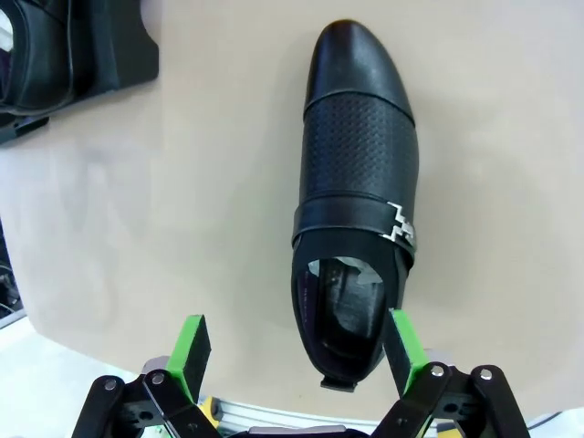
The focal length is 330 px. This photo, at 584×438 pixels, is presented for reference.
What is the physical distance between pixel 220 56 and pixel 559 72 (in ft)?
1.019

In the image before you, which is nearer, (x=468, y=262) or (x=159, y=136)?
(x=468, y=262)

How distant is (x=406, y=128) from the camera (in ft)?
0.700

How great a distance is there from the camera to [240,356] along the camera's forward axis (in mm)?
354

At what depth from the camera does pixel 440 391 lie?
8.2 centimetres

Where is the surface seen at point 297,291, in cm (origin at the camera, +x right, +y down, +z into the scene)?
(0.3, 4.2, 21.0)

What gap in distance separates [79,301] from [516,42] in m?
0.626

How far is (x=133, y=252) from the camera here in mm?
366

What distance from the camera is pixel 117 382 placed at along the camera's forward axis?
0.085 m

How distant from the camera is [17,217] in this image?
0.448 m

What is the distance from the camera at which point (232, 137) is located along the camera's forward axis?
0.295 m

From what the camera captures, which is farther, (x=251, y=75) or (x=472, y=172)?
(x=251, y=75)

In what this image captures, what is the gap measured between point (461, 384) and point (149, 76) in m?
0.347

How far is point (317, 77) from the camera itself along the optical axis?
8.95 inches

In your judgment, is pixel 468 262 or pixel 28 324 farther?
pixel 28 324

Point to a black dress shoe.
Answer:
[356, 200]

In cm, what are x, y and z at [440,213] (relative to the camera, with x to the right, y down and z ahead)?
(12.3, -1.0, 25.7)

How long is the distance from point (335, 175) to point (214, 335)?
9.73 inches
